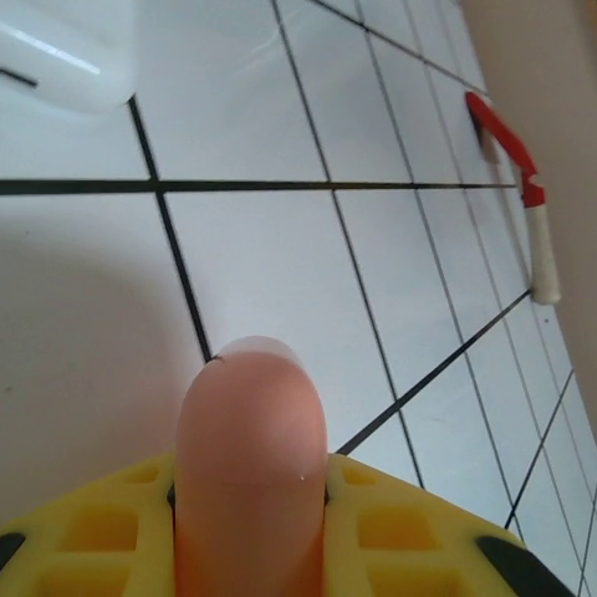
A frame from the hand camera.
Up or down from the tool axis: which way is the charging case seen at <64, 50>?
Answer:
up
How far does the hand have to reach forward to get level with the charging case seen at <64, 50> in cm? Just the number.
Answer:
5.0
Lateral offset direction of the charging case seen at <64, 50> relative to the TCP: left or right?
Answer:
left
